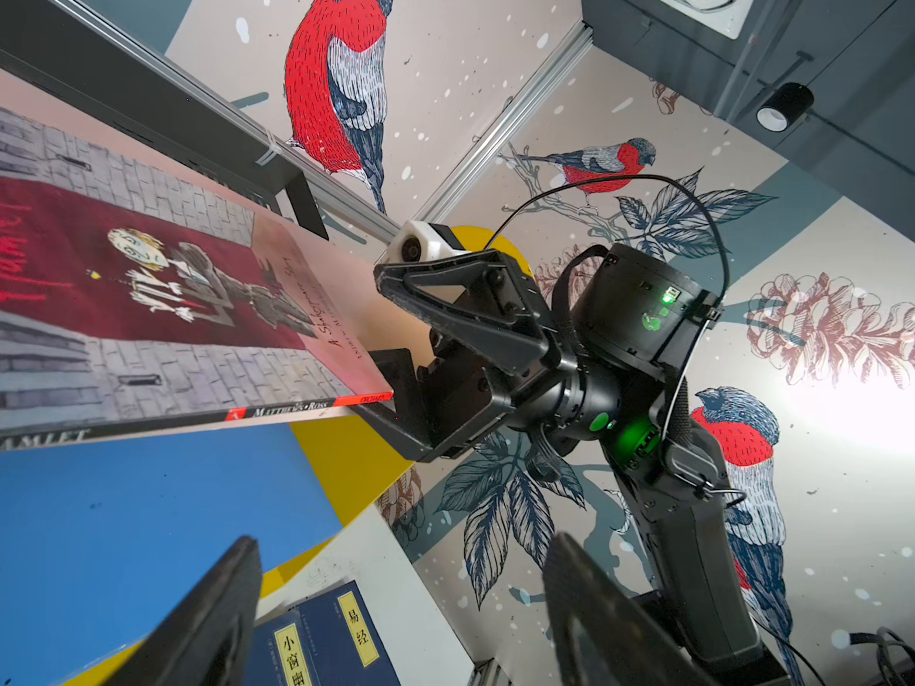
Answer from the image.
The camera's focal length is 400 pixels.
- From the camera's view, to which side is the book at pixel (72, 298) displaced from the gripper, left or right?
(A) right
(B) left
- (B)
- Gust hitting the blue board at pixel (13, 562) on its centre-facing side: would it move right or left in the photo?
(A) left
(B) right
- (A)
